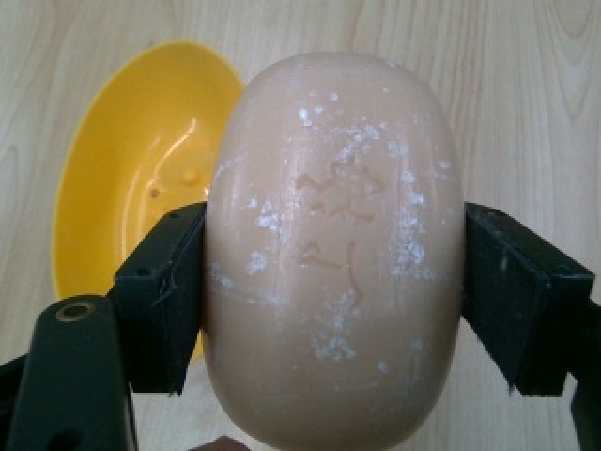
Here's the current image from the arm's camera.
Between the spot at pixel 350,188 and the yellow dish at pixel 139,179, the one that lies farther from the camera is the yellow dish at pixel 139,179.
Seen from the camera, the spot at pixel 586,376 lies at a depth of 7 centimeters.
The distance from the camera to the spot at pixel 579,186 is 20 centimeters.
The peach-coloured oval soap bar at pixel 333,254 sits 7 centimeters from the camera.
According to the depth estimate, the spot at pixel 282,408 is 8 centimeters from the camera.
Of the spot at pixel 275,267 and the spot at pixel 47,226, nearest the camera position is the spot at pixel 275,267.
